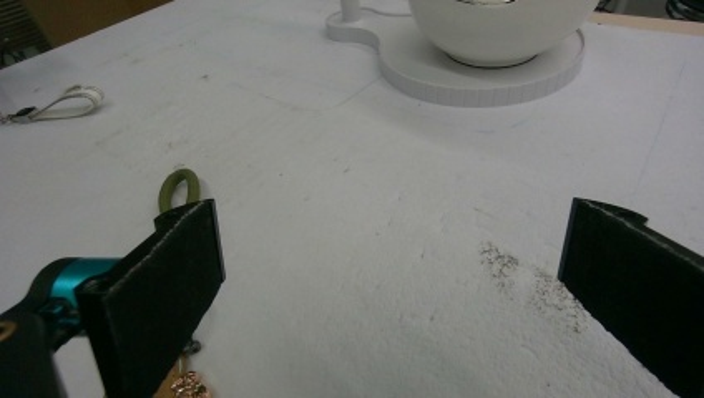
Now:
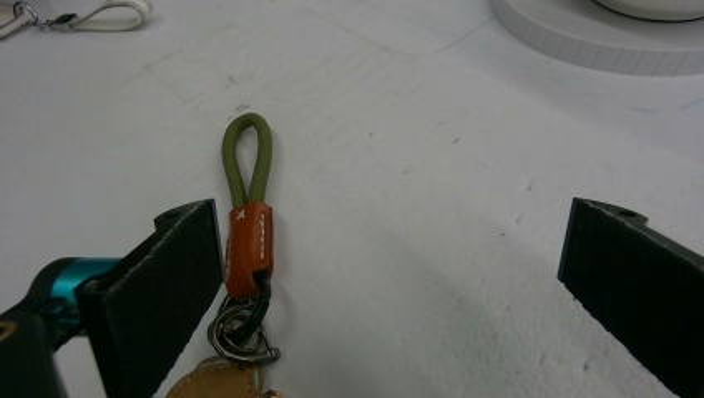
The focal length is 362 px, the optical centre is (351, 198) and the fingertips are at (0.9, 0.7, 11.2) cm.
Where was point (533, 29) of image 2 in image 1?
[405, 81]
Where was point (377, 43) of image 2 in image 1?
[290, 105]
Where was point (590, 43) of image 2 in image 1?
[444, 88]
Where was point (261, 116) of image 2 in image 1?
[192, 170]
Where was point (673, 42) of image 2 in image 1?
[499, 81]
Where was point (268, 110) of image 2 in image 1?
[199, 165]
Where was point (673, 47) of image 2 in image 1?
[499, 85]
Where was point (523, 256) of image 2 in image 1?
[391, 247]
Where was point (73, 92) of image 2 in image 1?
[32, 170]
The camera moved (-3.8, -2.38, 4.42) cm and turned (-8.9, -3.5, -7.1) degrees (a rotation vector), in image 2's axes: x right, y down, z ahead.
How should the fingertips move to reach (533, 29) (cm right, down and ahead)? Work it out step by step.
In image 1: (405, 81)
Lens distortion: small
Without the rotation = (405, 81) rotated by (8.9, 3.5, 7.1) degrees = (451, 23)
Parallax in x = 451 - 533 = -82 px
Pixels from centre = 451 - 351 = 100 px
Depth = (focal length × move right - pixels from centre × move ahead) / parallax = (362 × (-3.8) - 100 × 4.42) / (-82) = (-1375.6 - 442) / (-82) = -1817.6 / (-82) = 22.2 cm
Right of the camera ≈ 11.3 cm
Down from the camera ≈ -10.5 cm
From the fingertips = (right, down, depth) - fingertips = (11.3, -10.5, 22.2) - (0.9, 0.7, 11.2) = (10.4, -11.2, 11.0) cm
Between the fingers? no
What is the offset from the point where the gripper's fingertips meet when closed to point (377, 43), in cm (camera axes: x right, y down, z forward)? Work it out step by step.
In image 1: (290, 105)
Lens distortion: small
Without the rotation = (290, 105) rotated by (8.9, 3.5, 7.1) degrees = (326, 37)
Parallax in x = 326 - 377 = -51 px
Pixels from centre = 326 - 351 = -25 px
Depth = (focal length × move right - pixels from centre × move ahead) / parallax = (362 × (-3.8) - (-25) × 4.42) / (-51) = (-1375.6 - (-110.5)) / (-51) = -1265.1 / (-51) = 24.8 cm
Right of the camera = (x - centre x) × depth / focal length = (377 - 351) × 24.8 / 362 = 1.8 cm
Down from the camera = (y - centre y) × depth / focal length = (43 - 198) × 24.8 / 362 = -10.6 cm
From the fingertips = (right, down, depth) - fingertips = (1.8, -10.6, 24.8) - (0.9, 0.7, 11.2) = (0.9, -11.3, 13.6) cm
Between the fingers? no
